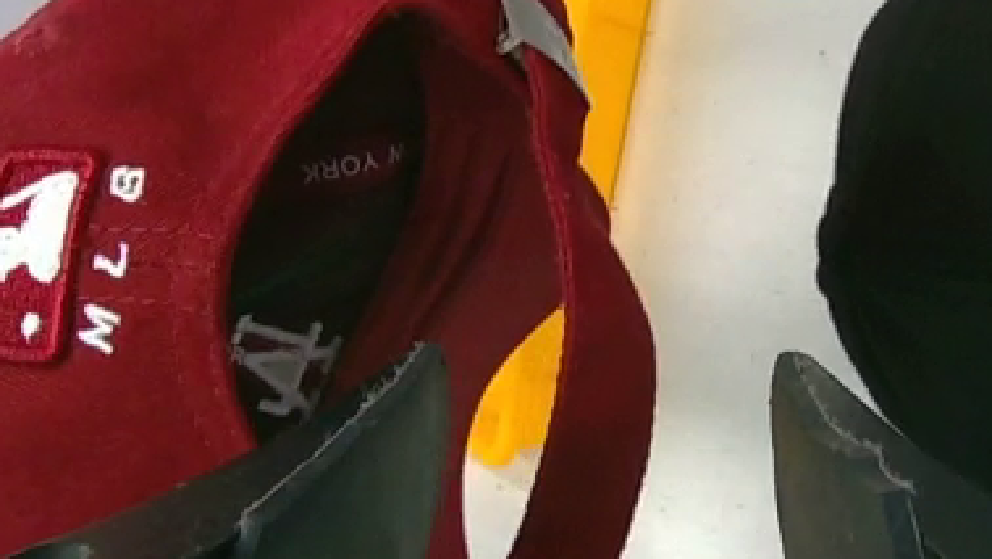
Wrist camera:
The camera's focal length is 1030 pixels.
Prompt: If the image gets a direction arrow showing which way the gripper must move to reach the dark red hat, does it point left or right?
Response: left

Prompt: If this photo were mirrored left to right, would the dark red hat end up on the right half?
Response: yes

